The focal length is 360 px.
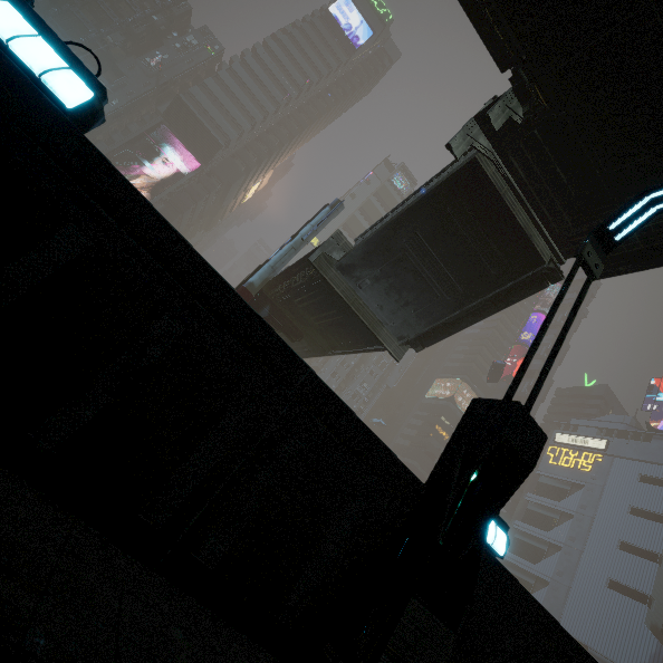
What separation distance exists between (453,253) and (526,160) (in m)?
3.30

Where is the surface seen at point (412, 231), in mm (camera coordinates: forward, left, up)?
(12248, -2752, 3417)

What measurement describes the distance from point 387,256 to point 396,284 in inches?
45.0

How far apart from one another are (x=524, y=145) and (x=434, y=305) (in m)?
5.62

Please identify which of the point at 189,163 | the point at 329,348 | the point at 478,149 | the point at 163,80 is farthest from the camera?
the point at 189,163

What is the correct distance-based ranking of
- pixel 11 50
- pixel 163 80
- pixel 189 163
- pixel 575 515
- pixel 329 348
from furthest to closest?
pixel 189 163
pixel 575 515
pixel 163 80
pixel 329 348
pixel 11 50

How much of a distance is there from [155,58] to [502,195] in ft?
223

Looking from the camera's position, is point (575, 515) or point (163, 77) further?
point (575, 515)

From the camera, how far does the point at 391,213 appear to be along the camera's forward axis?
44.3ft

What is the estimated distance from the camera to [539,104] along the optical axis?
348 inches

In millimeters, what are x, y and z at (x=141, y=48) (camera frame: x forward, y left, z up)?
(57526, 31271, 46465)

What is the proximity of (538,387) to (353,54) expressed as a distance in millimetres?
84733

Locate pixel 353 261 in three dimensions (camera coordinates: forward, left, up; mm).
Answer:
(13383, -804, 2618)

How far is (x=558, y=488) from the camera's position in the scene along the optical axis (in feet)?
227

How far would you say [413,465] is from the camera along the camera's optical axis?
7421 cm

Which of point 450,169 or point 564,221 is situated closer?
point 564,221

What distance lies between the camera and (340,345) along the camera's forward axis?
18101 mm

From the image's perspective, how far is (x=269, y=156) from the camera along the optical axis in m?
67.0

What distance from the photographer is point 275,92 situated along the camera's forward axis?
60.0m

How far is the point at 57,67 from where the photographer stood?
2.71m

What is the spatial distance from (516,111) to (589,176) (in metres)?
2.52

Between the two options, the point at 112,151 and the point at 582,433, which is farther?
the point at 582,433

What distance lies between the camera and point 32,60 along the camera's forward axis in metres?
2.62
